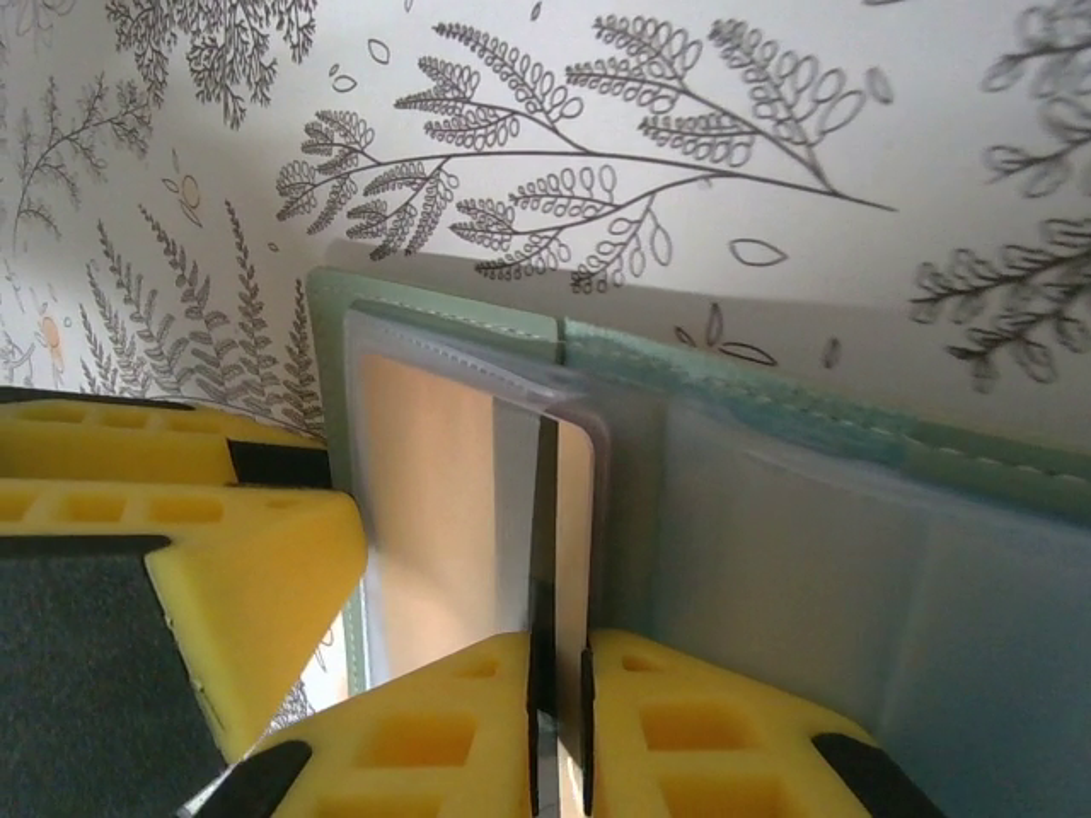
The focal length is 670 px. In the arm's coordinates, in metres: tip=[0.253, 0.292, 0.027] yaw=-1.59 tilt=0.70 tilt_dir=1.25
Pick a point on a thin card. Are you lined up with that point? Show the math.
Thin card: at (573, 563)
Spot straight below the gripper: (558, 662)
Offset right in the image ≈ 0.004 m
Offset up in the image ≈ 0.017 m
Image right, in the arm's axes = (cos(yaw), sin(yaw)) = (cos(-1.59), sin(-1.59)) = (-0.019, -1.000)
Image up, in the arm's axes = (-sin(yaw), cos(yaw)) = (1.000, -0.019)
Move = offset right * image right + offset up * image up = 0.004 * (-0.019, -1.000) + 0.017 * (1.000, -0.019) = (0.017, -0.004) m
Target = tip + move = (0.253, 0.292) + (0.017, -0.004) = (0.270, 0.288) m
Distance to move = sqrt(0.017^2 + (-0.004)^2) = 0.017 m
Lined up (within 0.02 m)? 0.017 < 0.02, so yes
